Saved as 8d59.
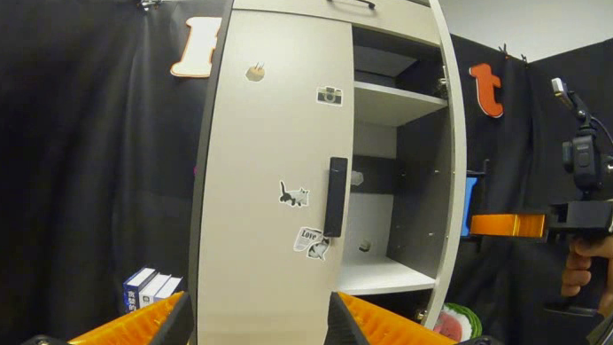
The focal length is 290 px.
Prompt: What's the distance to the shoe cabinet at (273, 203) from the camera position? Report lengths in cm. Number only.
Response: 47.0

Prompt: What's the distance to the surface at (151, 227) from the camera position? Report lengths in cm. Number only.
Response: 85.3

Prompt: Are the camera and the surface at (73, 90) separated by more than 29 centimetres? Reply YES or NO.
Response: YES

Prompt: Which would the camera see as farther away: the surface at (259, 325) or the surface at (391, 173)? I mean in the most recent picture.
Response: surface at (391, 173)

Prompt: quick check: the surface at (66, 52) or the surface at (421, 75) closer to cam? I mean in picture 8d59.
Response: surface at (66, 52)

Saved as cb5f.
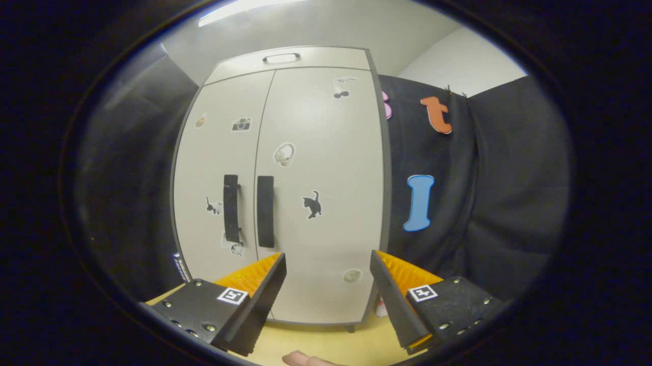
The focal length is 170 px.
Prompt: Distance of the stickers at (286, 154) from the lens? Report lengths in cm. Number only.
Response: 32.7

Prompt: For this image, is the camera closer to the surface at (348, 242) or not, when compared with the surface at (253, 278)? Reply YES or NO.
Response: NO

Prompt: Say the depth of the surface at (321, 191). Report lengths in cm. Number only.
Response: 31.6

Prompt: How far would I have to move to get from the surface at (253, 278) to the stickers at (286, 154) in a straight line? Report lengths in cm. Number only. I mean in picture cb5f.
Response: 28.1

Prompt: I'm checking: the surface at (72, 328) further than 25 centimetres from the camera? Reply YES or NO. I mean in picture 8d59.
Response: YES

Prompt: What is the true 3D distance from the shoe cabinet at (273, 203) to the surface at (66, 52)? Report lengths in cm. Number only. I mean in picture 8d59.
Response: 63.1

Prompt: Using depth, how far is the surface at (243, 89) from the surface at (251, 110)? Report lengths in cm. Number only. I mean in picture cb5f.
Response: 9.8

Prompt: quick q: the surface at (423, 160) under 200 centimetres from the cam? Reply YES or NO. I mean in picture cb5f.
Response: YES

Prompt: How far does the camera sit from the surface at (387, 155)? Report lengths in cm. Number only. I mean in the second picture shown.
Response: 30.9

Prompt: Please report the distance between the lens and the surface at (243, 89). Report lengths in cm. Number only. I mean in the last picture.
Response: 34.0

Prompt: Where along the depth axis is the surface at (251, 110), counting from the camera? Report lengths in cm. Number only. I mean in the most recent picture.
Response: 34.6

